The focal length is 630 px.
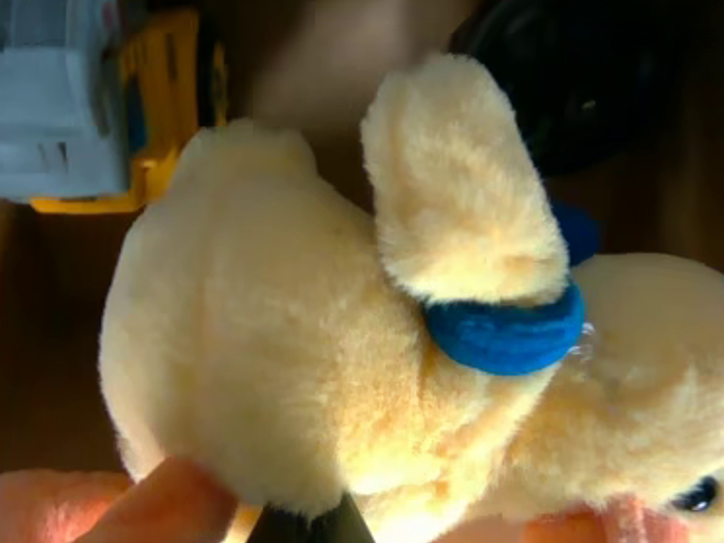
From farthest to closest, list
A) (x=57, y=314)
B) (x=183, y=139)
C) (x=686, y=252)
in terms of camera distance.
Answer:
(x=57, y=314) → (x=686, y=252) → (x=183, y=139)

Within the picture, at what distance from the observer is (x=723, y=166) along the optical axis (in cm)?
14.5

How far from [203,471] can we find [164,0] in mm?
99

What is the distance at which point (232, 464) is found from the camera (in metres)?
0.086

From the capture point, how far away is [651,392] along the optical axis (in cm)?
9.7

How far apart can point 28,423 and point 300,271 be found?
0.110 m

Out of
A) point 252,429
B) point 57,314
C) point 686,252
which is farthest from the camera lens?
point 57,314

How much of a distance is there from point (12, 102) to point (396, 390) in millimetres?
77

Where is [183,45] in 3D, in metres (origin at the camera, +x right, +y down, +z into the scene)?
(-0.038, -0.048, 0.134)

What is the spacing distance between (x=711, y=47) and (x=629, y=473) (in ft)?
0.343

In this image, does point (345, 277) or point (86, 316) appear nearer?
point (345, 277)

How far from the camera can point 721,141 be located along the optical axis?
5.76 inches

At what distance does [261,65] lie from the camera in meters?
0.174

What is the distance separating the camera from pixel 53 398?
166 mm

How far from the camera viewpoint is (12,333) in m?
0.166

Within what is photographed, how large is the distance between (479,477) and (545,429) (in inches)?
0.50

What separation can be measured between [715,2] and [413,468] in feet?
0.420

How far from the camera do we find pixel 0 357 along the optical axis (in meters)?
0.159

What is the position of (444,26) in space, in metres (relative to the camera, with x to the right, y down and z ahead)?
(0.022, -0.065, 0.172)

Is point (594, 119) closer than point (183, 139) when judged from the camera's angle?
No

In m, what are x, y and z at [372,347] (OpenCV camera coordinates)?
(0.001, 0.011, 0.088)

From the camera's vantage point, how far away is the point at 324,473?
0.281ft

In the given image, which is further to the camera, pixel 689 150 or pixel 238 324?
pixel 689 150
